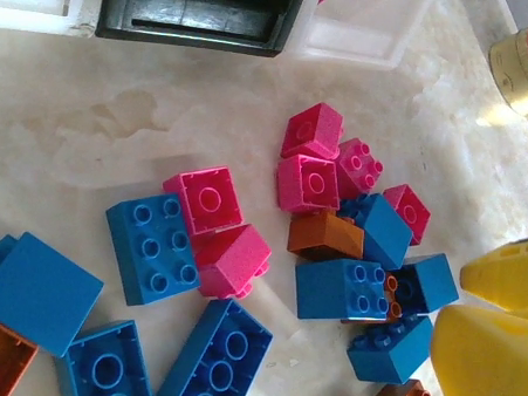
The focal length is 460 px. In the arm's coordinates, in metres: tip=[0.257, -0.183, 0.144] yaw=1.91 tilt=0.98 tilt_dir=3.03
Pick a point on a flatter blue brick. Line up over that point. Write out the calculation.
Flatter blue brick: pixel (105, 391)
Spot straight below the gripper: (55, 335)
Gap right in the picture ≈ 0.027 m
Gap up in the picture ≈ -0.021 m
Picture right, in the arm's axes = (cos(yaw), sin(yaw)) = (cos(1.91), sin(1.91)) = (-0.333, 0.943)
Picture up, in the arm's axes = (-sin(yaw), cos(yaw)) = (-0.943, -0.333)
Move = gap right * picture right + gap up * picture up = 0.027 * (-0.333, 0.943) + (-0.021) * (-0.943, -0.333) = (0.011, 0.032) m
Goal = tip + move = (0.257, -0.183) + (0.011, 0.032) = (0.268, -0.151) m
Distance to move = sqrt(0.011^2 + 0.032^2) = 0.034 m
Lined up before moving (within 0.02 m)? 0.034 >= 0.02, so no
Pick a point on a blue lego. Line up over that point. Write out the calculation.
Blue lego: pixel (43, 295)
Spot straight below the gripper: (55, 335)
Gap right in the picture ≈ -0.006 m
Gap up in the picture ≈ 0.014 m
Picture right, in the arm's axes = (cos(yaw), sin(yaw)) = (cos(1.91), sin(1.91)) = (-0.333, 0.943)
Picture up, in the arm's axes = (-sin(yaw), cos(yaw)) = (-0.943, -0.333)
Move = gap right * picture right + gap up * picture up = -0.006 * (-0.333, 0.943) + 0.014 * (-0.943, -0.333) = (-0.011, -0.010) m
Goal = tip + move = (0.257, -0.183) + (-0.011, -0.010) = (0.246, -0.193) m
Distance to move = sqrt((-0.011)^2 + (-0.010)^2) = 0.015 m
Lined up before moving (within 0.02 m)? 0.015 < 0.02, so yes
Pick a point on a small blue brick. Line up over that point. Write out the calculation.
Small blue brick: pixel (342, 288)
Spot straight below the gripper: (55, 335)
Gap right in the picture ≈ 0.149 m
Gap up in the picture ≈ 0.027 m
Picture right, in the arm's axes = (cos(yaw), sin(yaw)) = (cos(1.91), sin(1.91)) = (-0.333, 0.943)
Picture up, in the arm's axes = (-sin(yaw), cos(yaw)) = (-0.943, -0.333)
Move = gap right * picture right + gap up * picture up = 0.149 * (-0.333, 0.943) + 0.027 * (-0.943, -0.333) = (-0.075, 0.132) m
Goal = tip + move = (0.257, -0.183) + (-0.075, 0.132) = (0.182, -0.051) m
Distance to move = sqrt((-0.075)^2 + 0.132^2) = 0.152 m
Lined up before moving (within 0.02 m)? 0.152 >= 0.02, so no
